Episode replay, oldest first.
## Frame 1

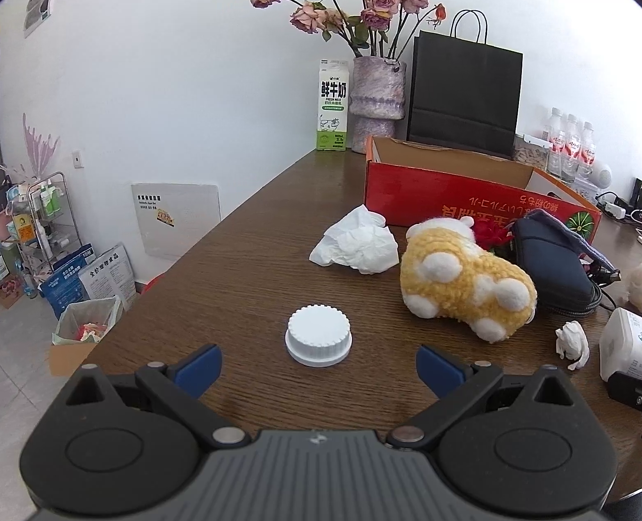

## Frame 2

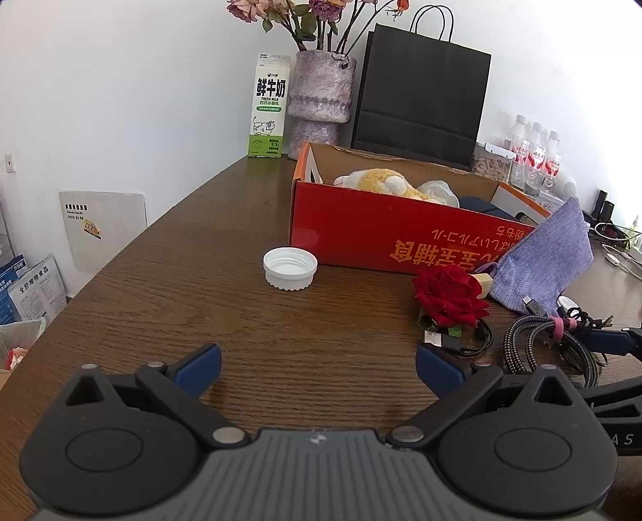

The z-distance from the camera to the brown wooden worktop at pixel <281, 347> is eighteen centimetres.
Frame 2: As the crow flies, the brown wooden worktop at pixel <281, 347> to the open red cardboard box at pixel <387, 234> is thirteen centimetres.
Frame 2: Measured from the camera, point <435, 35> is fifty-four centimetres away.
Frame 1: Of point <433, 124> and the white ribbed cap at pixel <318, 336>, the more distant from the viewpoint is point <433, 124>.
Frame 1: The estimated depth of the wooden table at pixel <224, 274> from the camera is twenty-six centimetres.
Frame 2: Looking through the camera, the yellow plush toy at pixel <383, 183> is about thirty centimetres away.
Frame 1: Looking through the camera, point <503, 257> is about twenty-five centimetres away.
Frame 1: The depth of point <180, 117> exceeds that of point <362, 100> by twenty-three centimetres.
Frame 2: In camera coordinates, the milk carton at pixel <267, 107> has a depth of fifty-nine centimetres.
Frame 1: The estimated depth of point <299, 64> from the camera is seventy-two centimetres.
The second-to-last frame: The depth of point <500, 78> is fifty-two centimetres.
